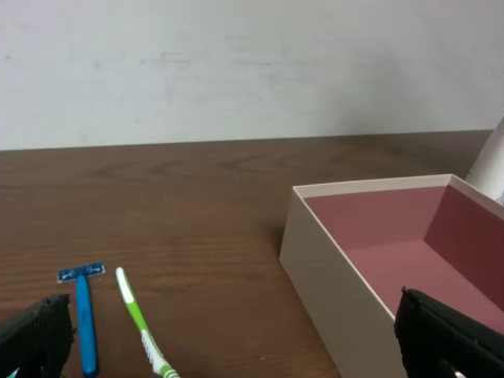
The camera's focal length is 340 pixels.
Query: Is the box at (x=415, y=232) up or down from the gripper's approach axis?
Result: Down.
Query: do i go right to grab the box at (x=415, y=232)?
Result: Yes.
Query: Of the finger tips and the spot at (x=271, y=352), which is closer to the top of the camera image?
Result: The finger tips.
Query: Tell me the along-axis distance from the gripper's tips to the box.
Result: About 26.6 centimeters.
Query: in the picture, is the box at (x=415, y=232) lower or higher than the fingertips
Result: Higher.
